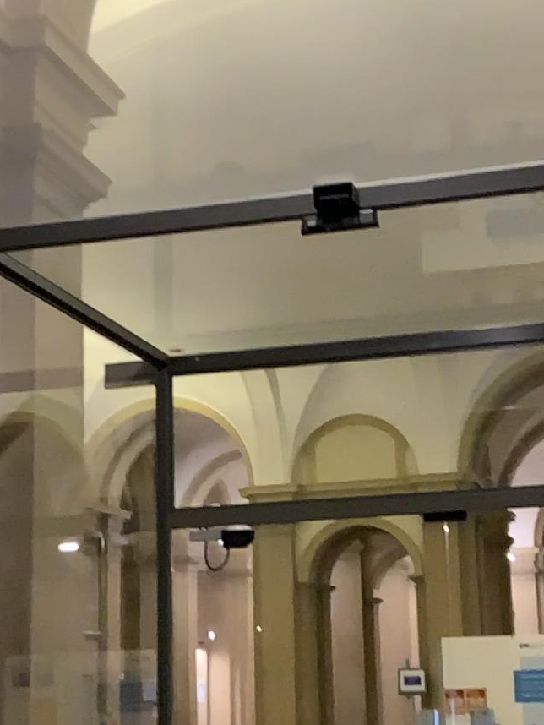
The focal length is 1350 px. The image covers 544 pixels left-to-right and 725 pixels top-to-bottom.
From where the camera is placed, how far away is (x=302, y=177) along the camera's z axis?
4346 mm

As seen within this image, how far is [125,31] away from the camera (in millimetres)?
3438

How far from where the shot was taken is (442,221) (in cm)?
476

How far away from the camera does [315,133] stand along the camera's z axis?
13.2 ft

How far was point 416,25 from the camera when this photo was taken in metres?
3.40
